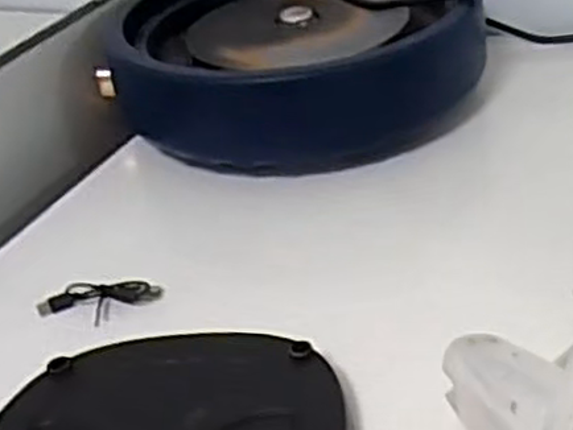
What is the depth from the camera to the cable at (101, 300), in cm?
53.8
